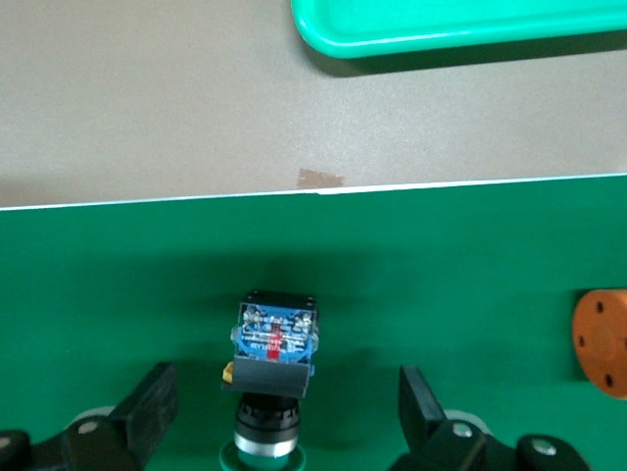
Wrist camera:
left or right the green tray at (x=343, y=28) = right
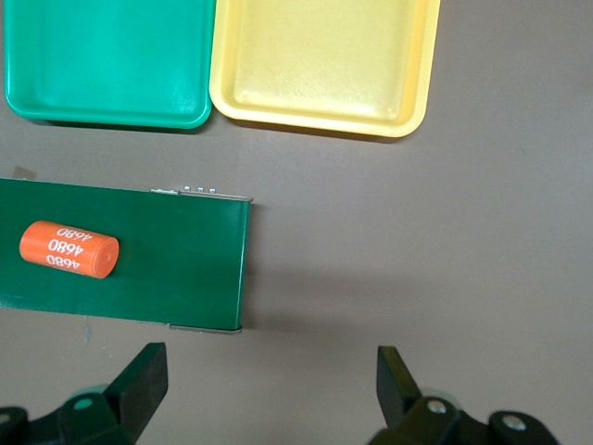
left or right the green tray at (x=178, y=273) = left
